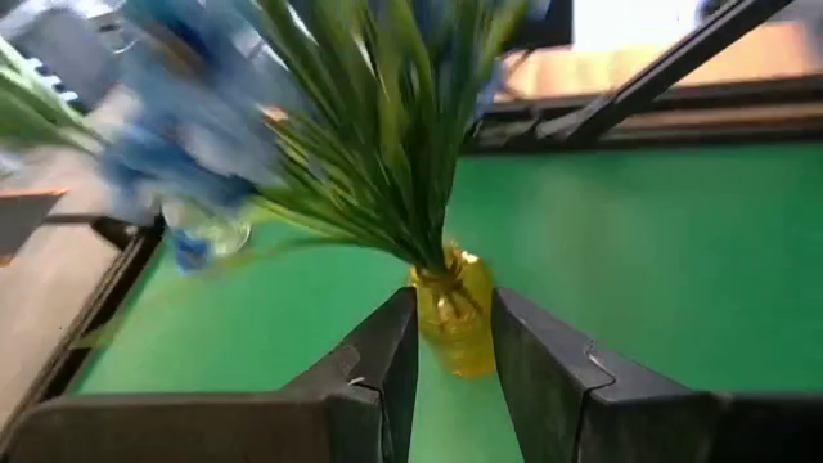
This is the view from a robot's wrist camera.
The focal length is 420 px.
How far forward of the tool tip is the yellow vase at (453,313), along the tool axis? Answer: 12.4 cm
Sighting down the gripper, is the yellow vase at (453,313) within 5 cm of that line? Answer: Nope
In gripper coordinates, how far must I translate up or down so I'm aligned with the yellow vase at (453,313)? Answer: Down: 7.4 cm
